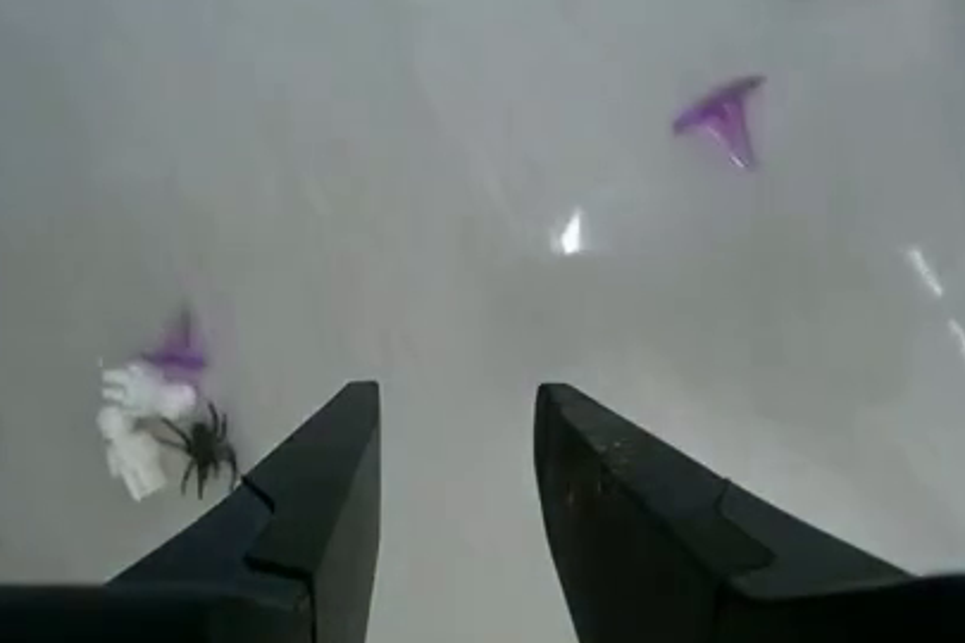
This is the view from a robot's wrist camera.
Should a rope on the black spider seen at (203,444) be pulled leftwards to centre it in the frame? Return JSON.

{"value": "no"}

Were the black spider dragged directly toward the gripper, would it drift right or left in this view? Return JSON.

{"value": "right"}

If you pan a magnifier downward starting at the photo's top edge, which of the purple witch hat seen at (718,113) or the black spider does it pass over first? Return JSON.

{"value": "the purple witch hat"}

